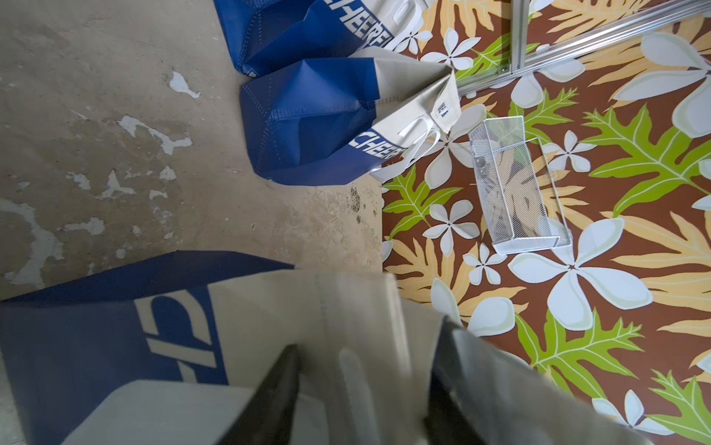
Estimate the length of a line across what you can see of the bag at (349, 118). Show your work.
Actual size ~ 28.0 cm
Edges: (245, 135), (458, 102)
Size in the image = sqrt((458 - 245)**2 + (135 - 102)**2) = 216 px
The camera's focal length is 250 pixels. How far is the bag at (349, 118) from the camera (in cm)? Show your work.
Depth = focal length * actual size / size in the image = 250 * 28.0 / 216 = 32.4 cm
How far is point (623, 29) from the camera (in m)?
0.57
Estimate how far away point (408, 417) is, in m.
0.07
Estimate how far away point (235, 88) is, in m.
0.34
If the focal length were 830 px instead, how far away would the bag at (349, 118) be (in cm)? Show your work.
Depth = focal length * actual size / size in the image = 830 * 28.0 / 216 = 107.6 cm
